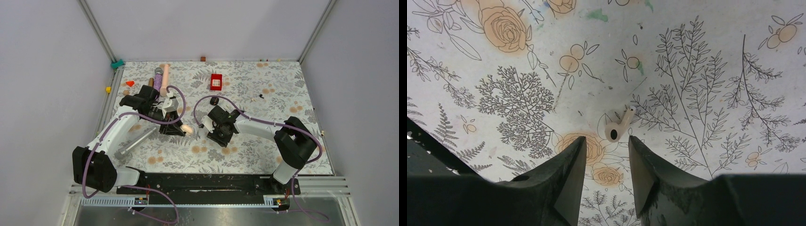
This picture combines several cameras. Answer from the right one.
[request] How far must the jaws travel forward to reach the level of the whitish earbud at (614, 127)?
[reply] 0.015 m
